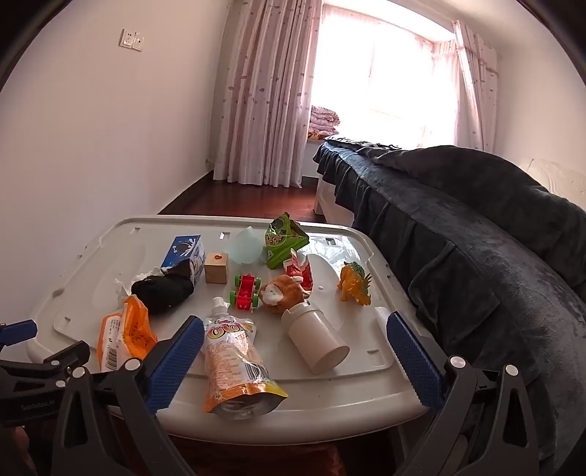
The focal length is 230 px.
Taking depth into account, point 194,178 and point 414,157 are 158.3 cm apart.
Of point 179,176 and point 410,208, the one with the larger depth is point 179,176.
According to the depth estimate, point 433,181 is 45.0 cm from the camera.
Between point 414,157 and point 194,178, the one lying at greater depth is point 194,178.
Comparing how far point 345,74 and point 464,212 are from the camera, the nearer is point 464,212.
